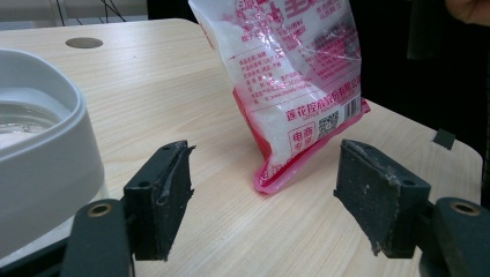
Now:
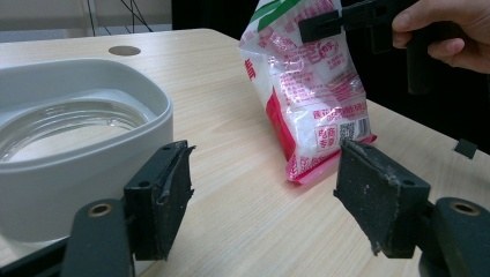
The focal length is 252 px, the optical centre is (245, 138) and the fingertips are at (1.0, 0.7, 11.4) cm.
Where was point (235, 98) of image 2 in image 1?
[205, 93]
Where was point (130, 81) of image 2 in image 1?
[45, 78]
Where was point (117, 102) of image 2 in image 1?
[29, 103]
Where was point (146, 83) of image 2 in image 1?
[60, 80]
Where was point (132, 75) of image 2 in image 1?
[44, 70]
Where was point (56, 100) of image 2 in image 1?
out of view
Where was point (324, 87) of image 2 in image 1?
[298, 75]
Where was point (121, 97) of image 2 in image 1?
[36, 97]
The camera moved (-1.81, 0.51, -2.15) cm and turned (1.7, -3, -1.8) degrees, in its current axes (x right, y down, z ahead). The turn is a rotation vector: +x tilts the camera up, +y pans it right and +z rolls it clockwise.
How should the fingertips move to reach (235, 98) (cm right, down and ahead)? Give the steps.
In image 1: (205, 93)
Lens distortion: small
Corrected for the turn = (205, 93) rotated by (-1.7, 3, 1.8) degrees = (220, 100)
Parallax in x = 220 - 235 = -15 px
Pixels from centre = 220 - 245 = -25 px
Depth = (focal length × move right - pixels from centre × move ahead) / parallax = (252 × (-1.81) - (-25) × (-2.15)) / (-15) = (-456.12 - 53.75) / (-15) = -509.87 / (-15) = 34.0 cm
Right of the camera = (x - centre x) × depth / focal length = (235 - 245) × 34.0 / 252 = -1.3 cm
Down from the camera = (y - centre y) × depth / focal length = (98 - 138) × 34.0 / 252 = -5.4 cm
Offset = (right, down, depth) - fingertips = (-1.3, -5.4, 34.0) - (1.0, 0.7, 11.4) = (-2.3, -6.1, 22.6) cm
If I closed now, would that point be between the fingertips? no
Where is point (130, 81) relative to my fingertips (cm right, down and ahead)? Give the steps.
In image 1: (45, 78)
Lens distortion: small
Corrected for the turn = (45, 78) rotated by (-1.7, 3, 1.8) degrees = (69, 82)
Parallax in x = 69 - 130 = -61 px
Pixels from centre = 69 - 245 = -176 px
Depth = (focal length × move right - pixels from centre × move ahead) / parallax = (252 × (-1.81) - (-176) × (-2.15)) / (-61) = (-456.12 - 378.4) / (-61) = -834.52 / (-61) = 13.7 cm
Right of the camera = (x - centre x) × depth / focal length = (130 - 245) × 13.7 / 252 = -6.3 cm
Down from the camera = (y - centre y) × depth / focal length = (81 - 138) × 13.7 / 252 = -3.1 cm
Offset = (right, down, depth) - fingertips = (-6.3, -3.1, 13.7) - (1.0, 0.7, 11.4) = (-7.3, -3.8, 2.3) cm
If I closed now, would that point be between the fingertips? no
